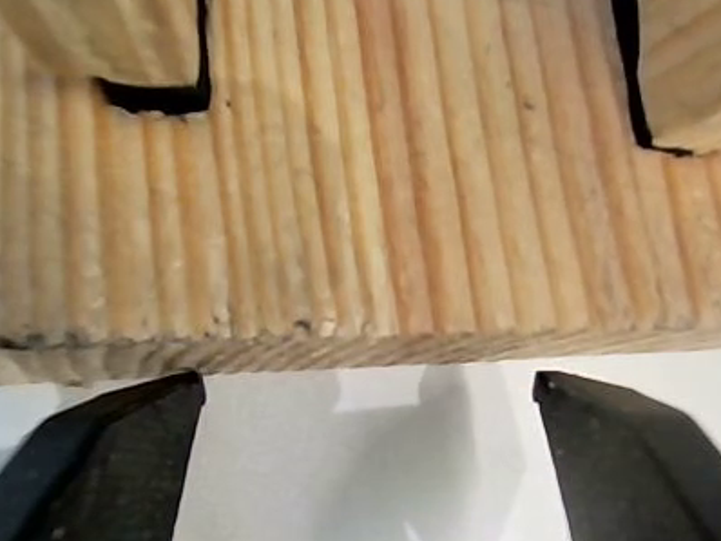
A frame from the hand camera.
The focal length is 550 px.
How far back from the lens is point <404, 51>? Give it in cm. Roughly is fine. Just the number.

10

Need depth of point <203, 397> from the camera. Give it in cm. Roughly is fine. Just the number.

10

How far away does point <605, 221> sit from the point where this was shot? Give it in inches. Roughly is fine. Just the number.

4

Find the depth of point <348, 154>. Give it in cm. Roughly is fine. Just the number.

9

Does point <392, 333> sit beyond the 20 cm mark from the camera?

no

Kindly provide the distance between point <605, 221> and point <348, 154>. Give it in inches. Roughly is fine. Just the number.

2

